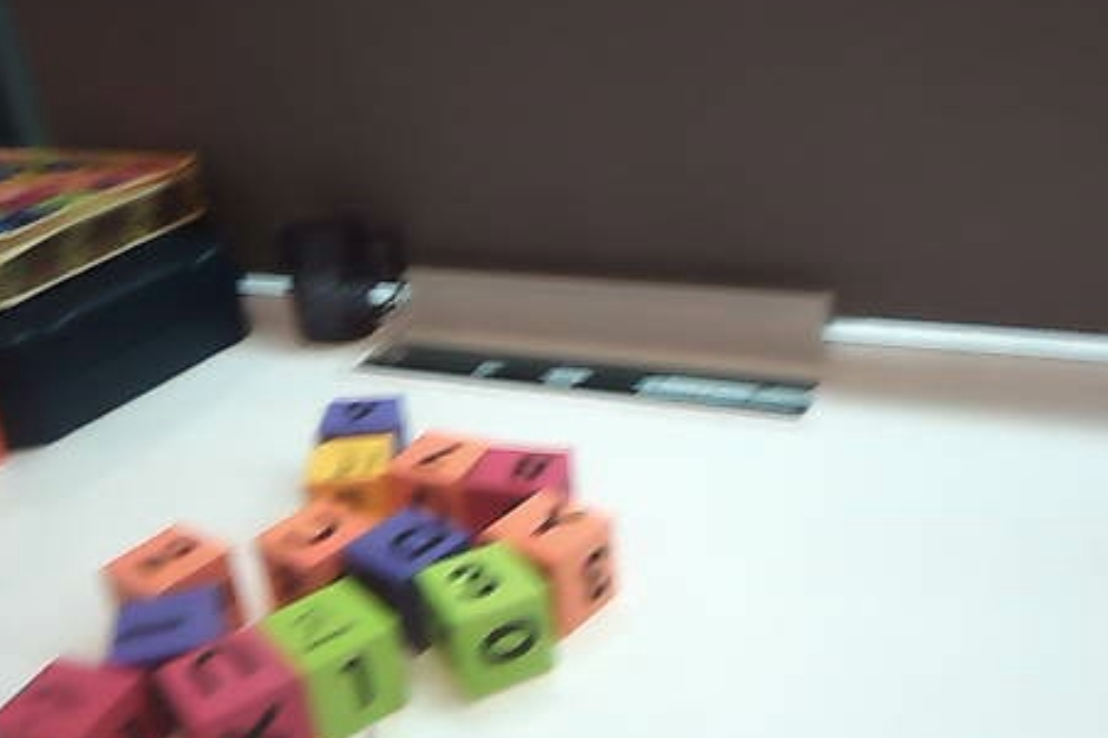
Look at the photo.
How far is the scattered letter blocks at pixel <349, 597> from where the picture was taken? (in m) -> 0.555 metres.
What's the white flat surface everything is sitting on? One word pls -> Table
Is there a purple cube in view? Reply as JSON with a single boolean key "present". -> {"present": true}
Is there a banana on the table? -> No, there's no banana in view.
Would the scattered letter blocks at pixel <349, 597> make it through a 0.07 metres-wide passage? (Y/N) -> Y.
